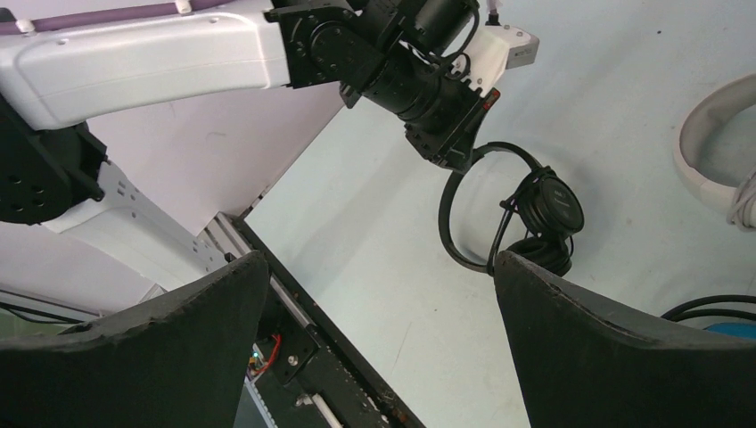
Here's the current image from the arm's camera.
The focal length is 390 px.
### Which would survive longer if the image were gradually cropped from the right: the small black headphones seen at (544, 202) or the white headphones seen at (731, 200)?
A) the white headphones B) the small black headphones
B

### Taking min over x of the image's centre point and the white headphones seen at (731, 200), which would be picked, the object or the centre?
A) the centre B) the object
A

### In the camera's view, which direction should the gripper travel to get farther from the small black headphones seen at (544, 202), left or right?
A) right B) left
B

